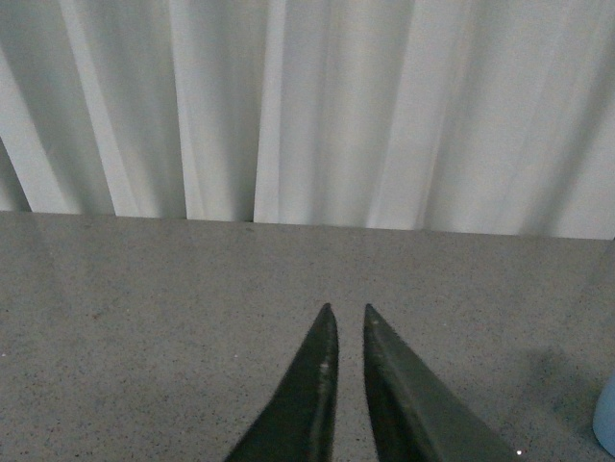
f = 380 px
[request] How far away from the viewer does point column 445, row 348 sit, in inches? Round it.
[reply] 18 inches
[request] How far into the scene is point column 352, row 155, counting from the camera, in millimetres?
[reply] 627 millimetres
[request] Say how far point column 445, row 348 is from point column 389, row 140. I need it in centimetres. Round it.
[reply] 32 centimetres
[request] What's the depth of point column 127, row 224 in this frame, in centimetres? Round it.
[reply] 69 centimetres
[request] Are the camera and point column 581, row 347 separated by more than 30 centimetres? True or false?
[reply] true
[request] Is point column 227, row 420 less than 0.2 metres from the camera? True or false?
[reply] false
